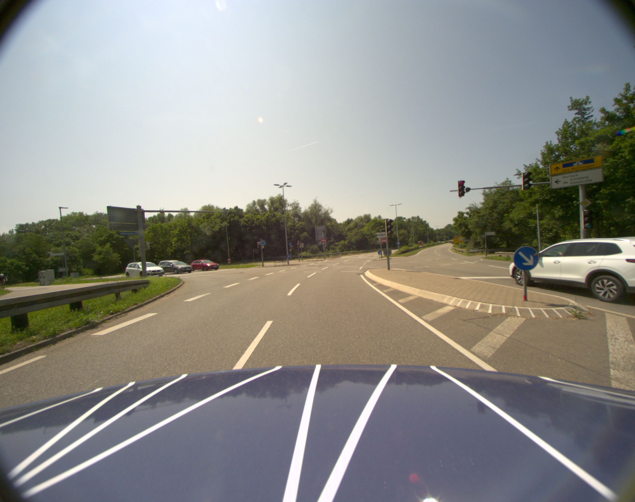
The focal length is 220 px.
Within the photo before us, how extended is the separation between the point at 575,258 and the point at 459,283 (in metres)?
3.24

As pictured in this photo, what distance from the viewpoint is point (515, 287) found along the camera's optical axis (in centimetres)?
847

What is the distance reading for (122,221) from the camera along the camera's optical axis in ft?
52.3

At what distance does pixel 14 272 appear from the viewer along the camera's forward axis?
65554 millimetres

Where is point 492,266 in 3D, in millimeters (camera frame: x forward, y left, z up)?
(16519, -12836, -941)

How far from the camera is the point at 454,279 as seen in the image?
33.5ft

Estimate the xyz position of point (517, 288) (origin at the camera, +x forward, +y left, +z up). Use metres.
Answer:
(8.27, -7.38, -1.31)

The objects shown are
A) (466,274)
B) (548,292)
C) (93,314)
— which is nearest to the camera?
(93,314)

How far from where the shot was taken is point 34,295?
10.5m

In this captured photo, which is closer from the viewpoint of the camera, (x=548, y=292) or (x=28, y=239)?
(x=548, y=292)

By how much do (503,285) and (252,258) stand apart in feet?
172

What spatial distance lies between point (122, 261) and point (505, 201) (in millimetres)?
81092

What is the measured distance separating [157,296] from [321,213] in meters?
70.0

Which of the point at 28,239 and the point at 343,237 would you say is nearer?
the point at 343,237

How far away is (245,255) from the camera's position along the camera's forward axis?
5338 cm

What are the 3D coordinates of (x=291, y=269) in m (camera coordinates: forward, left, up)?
(21.88, 2.67, -1.56)

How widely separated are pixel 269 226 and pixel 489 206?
4086 cm

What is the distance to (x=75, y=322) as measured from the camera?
505 cm

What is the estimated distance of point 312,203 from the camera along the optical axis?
245ft

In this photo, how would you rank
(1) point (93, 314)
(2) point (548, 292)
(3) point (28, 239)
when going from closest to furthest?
(1) point (93, 314) → (2) point (548, 292) → (3) point (28, 239)

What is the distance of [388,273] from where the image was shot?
13.3m

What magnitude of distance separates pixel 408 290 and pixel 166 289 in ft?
32.4

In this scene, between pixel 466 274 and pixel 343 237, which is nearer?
pixel 466 274
